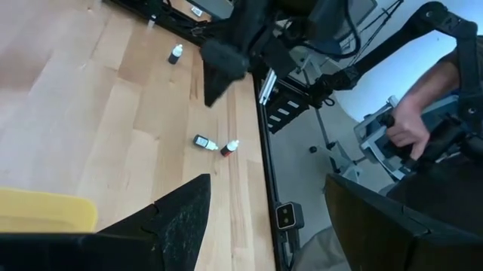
Query: Advance the TCP 8.9 inches along its approach direction: would it remain short of the yellow tray seen at (35, 211)? (Y/N)
Result: N
Query: Quick one: fingertip distance to the small bottle seen at (201, 141)? Use inches.
Result: The small bottle seen at (201, 141) is 14 inches away.
Query: How much lateral travel brings the tool tip in line with the yellow tray seen at (35, 211)? Use inches.
Result: Maybe 10 inches to the left.
